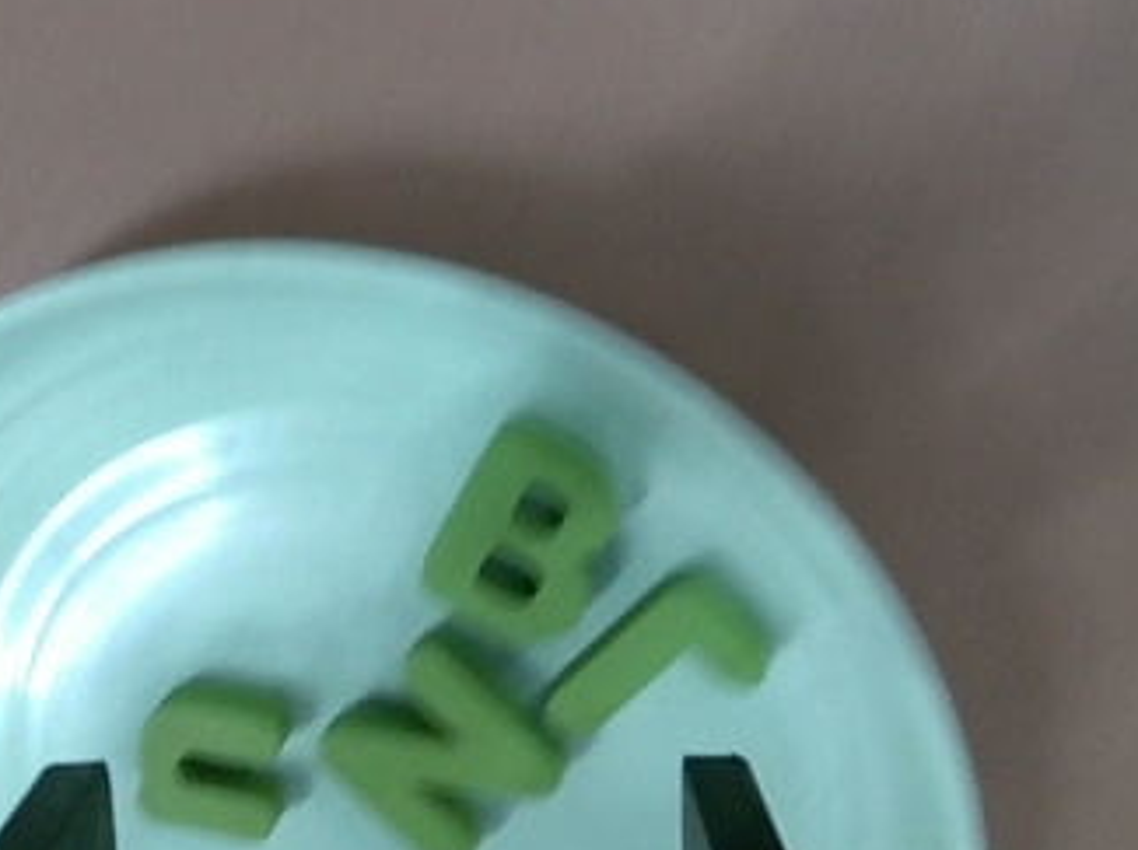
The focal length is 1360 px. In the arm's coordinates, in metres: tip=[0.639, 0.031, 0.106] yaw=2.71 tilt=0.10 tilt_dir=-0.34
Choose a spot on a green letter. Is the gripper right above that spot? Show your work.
Green letter: pixel (523, 536)
Where the gripper would land: (461, 614)
Error right in the picture ≈ 0.012 m
Error up in the picture ≈ 0.018 m
Picture right, in the arm's axes = (cos(yaw), sin(yaw)) = (cos(2.71), sin(2.71)) = (-0.908, 0.418)
Picture up, in the arm's axes = (-sin(yaw), cos(yaw)) = (-0.418, -0.908)
Move = error right * picture right + error up * picture up = 0.012 * (-0.908, 0.418) + 0.018 * (-0.418, -0.908) = (-0.018, -0.011) m
New position = tip + move = (0.639, 0.031) + (-0.018, -0.011) = (0.621, 0.020) m
Length of the move = sqrt((-0.018)^2 + (-0.011)^2) = 0.021 m
Lined up (within 0.02 m)? 0.021 >= 0.02, so no
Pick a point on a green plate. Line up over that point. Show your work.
Green plate: pixel (274, 397)
Where the gripper would land: (461, 614)
Error right in the picture ≈ -0.030 m
Error up in the picture ≈ 0.039 m
Picture right, in the arm's axes = (cos(yaw), sin(yaw)) = (cos(2.71), sin(2.71)) = (-0.908, 0.418)
Picture up, in the arm's axes = (-sin(yaw), cos(yaw)) = (-0.418, -0.908)
Move = error right * picture right + error up * picture up = -0.030 * (-0.908, 0.418) + 0.039 * (-0.418, -0.908) = (0.011, -0.048) m
New position = tip + move = (0.639, 0.031) + (0.011, -0.048) = (0.650, -0.017) m
Length of the move = sqrt(0.011^2 + (-0.048)^2) = 0.049 m
Lined up to begin with (within 0.02 m)? 0.049 >= 0.02, so no
